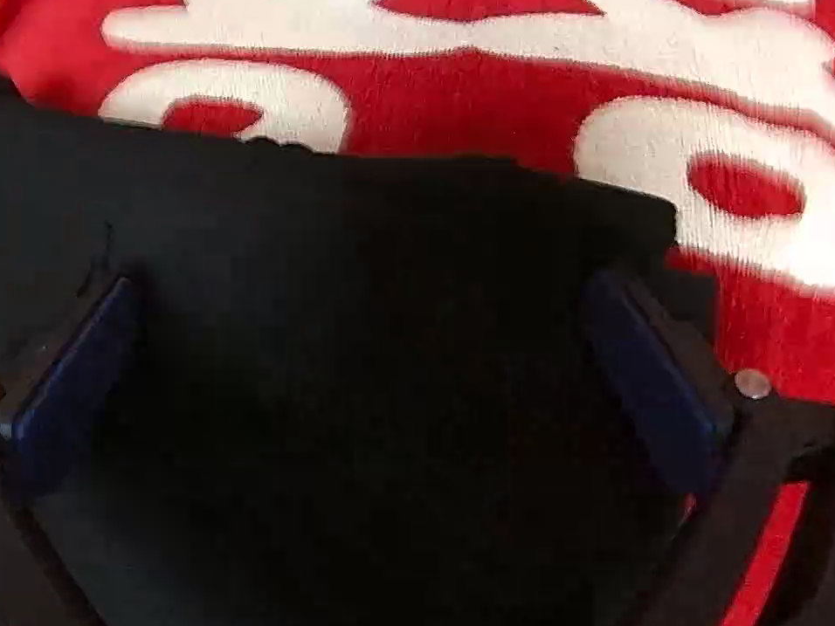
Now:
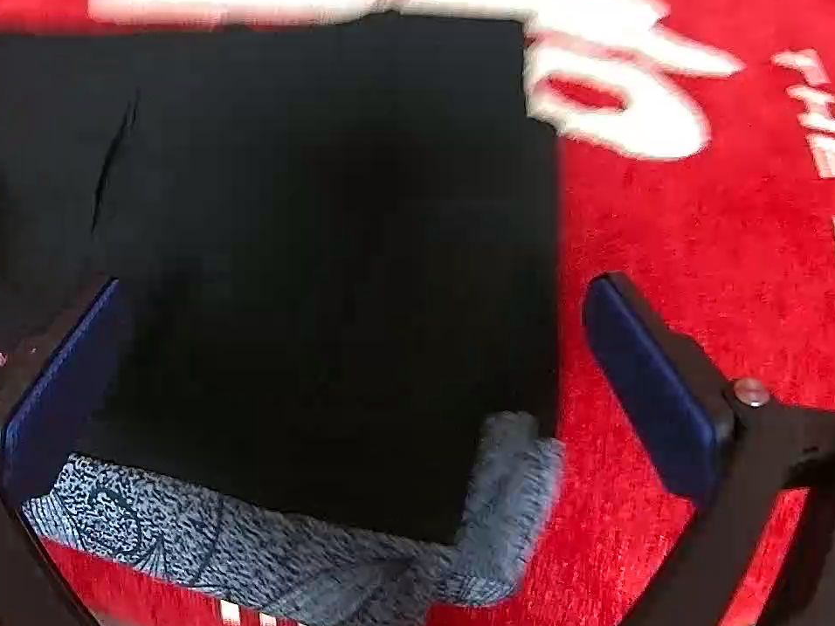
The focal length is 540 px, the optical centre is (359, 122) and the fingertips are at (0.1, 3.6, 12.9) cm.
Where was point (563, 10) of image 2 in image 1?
[710, 52]
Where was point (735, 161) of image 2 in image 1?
out of view
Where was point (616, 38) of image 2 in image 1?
[780, 95]
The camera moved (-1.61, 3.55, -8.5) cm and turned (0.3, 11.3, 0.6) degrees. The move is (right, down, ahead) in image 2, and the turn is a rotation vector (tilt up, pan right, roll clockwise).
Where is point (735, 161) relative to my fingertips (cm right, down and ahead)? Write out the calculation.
Same point in image 1: out of view, so can't triangulate
Depth by eye ~ 21.9 cm
Right of the camera ~ 18.6 cm
Down from the camera ~ 1.9 cm
Offset = (right, down, depth) - fingertips = (18.6, 1.9, 21.9) - (0.1, 3.6, 12.9) = (18.5, -1.7, 9.0) cm
Between the fingers? no
